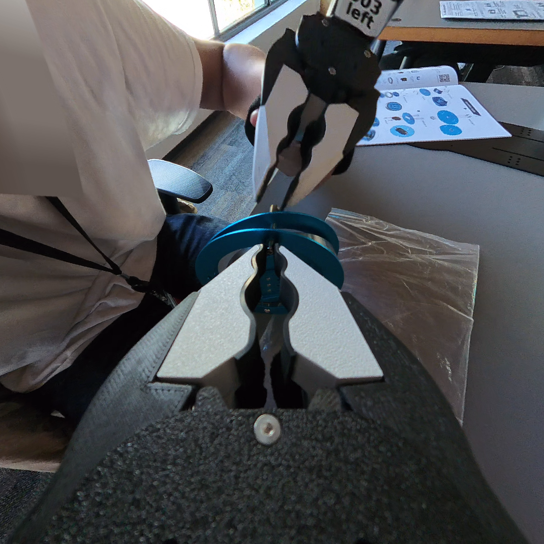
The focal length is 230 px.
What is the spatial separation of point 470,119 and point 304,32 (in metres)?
0.424

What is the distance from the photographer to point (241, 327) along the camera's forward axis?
7.9cm

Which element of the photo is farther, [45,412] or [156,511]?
[45,412]

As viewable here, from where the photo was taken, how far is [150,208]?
15.57 inches

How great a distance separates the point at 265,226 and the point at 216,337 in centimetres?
9.6

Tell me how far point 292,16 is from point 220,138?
2339mm

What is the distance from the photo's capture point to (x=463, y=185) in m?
0.326

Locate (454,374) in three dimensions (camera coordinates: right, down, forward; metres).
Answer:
(0.159, 0.089, 0.198)

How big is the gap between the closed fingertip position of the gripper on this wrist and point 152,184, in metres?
0.344

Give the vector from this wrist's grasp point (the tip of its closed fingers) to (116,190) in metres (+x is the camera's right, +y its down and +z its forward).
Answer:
(-0.219, -0.100, 0.171)

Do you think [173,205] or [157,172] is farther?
[173,205]

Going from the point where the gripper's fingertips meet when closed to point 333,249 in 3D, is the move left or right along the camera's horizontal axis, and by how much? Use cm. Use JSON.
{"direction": "right", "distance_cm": 4.6}

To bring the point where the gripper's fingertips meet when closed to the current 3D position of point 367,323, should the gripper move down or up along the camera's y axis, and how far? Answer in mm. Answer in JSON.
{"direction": "down", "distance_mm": 33}

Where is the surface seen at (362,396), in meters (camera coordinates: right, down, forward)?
(0.024, 0.032, 0.059)

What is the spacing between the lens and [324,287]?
98 millimetres

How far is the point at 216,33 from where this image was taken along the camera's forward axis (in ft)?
7.011

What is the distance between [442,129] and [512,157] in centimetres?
11.3

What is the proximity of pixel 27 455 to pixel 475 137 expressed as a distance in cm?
88.0

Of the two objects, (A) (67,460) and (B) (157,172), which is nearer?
(A) (67,460)

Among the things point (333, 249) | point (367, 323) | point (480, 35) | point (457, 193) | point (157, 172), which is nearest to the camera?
point (367, 323)

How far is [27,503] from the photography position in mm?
743

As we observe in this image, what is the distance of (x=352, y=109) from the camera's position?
17.6cm

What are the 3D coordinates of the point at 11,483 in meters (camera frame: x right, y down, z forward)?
(-0.880, 0.715, 0.771)

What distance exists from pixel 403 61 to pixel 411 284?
990 mm

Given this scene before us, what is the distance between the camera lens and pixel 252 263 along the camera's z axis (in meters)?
0.114

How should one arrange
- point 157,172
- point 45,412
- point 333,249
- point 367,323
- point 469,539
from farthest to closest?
point 157,172
point 45,412
point 333,249
point 367,323
point 469,539

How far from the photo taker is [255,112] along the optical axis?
0.201 m
